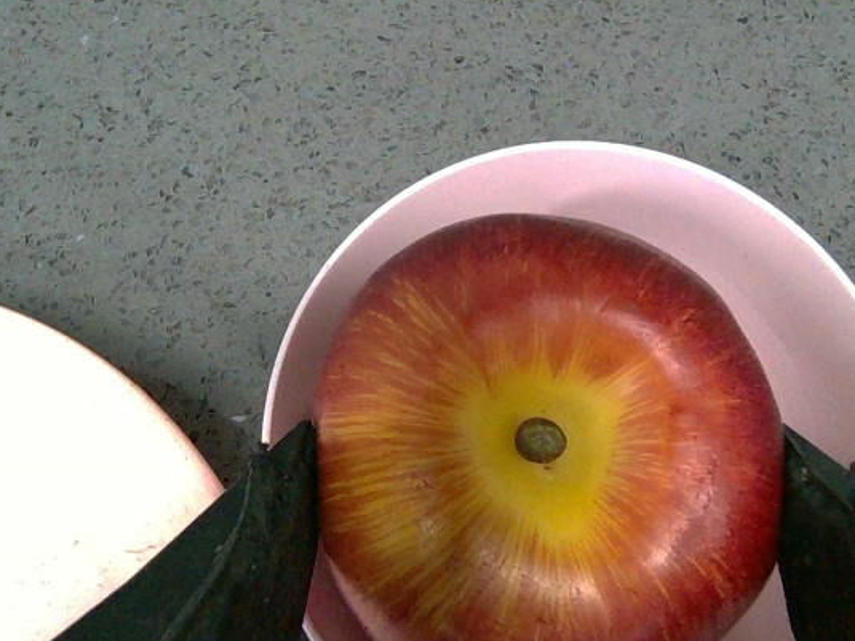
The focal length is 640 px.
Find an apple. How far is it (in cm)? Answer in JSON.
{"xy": [545, 411], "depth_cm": 8.7}
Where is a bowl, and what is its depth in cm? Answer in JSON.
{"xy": [819, 339], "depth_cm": 12.9}
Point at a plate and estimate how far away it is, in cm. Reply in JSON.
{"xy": [83, 475], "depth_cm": 13.6}
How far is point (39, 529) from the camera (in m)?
0.139
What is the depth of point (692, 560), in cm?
8.2
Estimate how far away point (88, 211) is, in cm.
17.1
